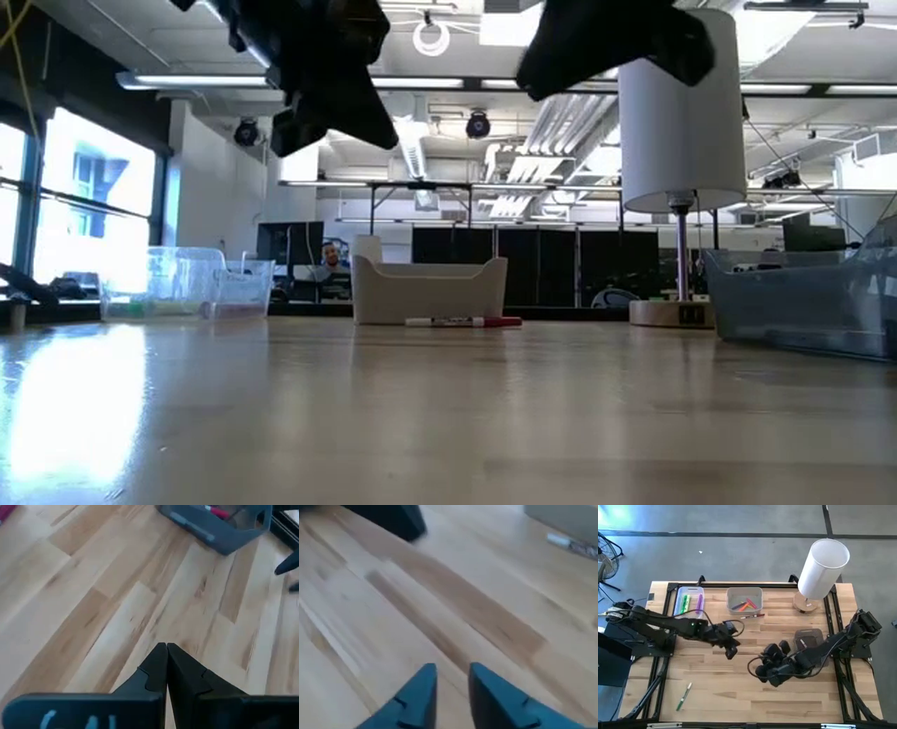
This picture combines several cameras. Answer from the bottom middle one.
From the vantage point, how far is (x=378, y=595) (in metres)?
0.35

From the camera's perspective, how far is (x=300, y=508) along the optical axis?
1.486 ft

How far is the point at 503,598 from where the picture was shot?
32.5cm

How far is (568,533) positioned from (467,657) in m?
0.21

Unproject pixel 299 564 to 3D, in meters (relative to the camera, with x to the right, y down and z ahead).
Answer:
(-0.223, -0.079, 0.391)

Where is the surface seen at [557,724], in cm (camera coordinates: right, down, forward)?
(2.5, 2.5, 6.2)

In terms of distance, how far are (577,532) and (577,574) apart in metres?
0.06

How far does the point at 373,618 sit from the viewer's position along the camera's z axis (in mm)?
327

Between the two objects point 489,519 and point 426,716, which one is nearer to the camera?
point 426,716

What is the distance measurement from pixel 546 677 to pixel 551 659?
2.0 centimetres

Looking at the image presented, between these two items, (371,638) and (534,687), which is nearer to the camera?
(534,687)

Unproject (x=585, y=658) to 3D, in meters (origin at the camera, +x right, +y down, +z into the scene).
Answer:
(0.136, 0.042, 0.277)

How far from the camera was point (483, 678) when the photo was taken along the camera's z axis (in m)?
0.09

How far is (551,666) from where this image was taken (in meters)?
0.28

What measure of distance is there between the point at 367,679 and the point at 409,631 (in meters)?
0.07

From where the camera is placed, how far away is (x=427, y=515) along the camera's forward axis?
0.42m

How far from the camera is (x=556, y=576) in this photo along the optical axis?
334mm

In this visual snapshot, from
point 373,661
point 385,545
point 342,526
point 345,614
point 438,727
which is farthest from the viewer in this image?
point 342,526

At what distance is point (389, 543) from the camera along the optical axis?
394 mm

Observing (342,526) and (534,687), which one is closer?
(534,687)

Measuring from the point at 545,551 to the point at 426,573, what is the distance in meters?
0.15

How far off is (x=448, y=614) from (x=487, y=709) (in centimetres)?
24.2

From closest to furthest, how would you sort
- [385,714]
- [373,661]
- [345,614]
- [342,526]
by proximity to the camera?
1. [385,714]
2. [373,661]
3. [345,614]
4. [342,526]
